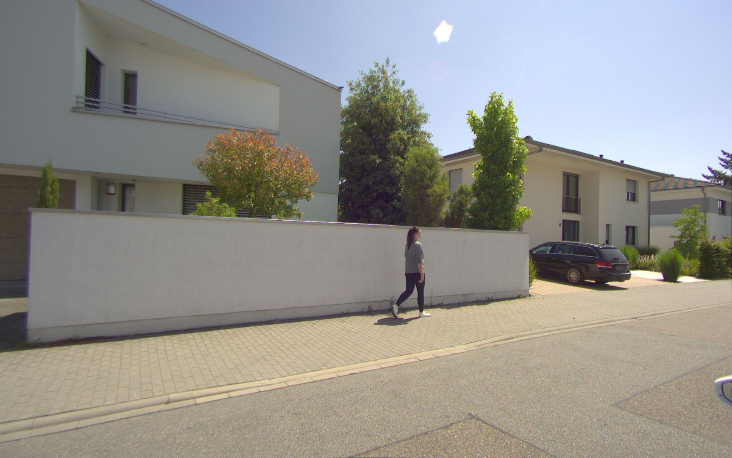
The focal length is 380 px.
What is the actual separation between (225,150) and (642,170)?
25666 mm

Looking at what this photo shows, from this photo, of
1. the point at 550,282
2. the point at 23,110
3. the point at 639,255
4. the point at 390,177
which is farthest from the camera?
the point at 639,255

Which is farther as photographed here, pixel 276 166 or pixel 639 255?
pixel 639 255

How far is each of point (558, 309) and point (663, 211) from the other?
33553 mm

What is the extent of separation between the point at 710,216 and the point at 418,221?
3605 centimetres

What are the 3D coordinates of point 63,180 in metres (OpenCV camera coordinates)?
(-7.38, -1.19, 9.07)

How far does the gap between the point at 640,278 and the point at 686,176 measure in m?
25.7

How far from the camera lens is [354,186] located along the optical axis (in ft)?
40.2

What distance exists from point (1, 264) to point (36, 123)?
10.4ft

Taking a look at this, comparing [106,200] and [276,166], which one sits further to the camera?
[106,200]

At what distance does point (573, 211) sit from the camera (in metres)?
22.8

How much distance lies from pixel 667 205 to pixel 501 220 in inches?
1272

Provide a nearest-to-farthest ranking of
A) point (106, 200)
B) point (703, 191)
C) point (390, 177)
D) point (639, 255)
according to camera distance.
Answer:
point (106, 200) < point (390, 177) < point (639, 255) < point (703, 191)

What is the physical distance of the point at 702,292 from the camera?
40.6 feet

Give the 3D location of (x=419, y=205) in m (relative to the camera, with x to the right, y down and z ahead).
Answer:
(1.23, -0.63, 9.21)

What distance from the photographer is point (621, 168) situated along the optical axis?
22595 millimetres

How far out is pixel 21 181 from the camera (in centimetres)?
868

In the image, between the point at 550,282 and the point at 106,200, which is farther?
the point at 550,282

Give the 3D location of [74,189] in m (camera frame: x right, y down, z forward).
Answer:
(-7.20, -1.00, 9.19)

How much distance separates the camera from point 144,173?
932 centimetres

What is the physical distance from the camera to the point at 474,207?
10586 mm

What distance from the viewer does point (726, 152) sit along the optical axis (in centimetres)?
6306

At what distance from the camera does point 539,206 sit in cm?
2078
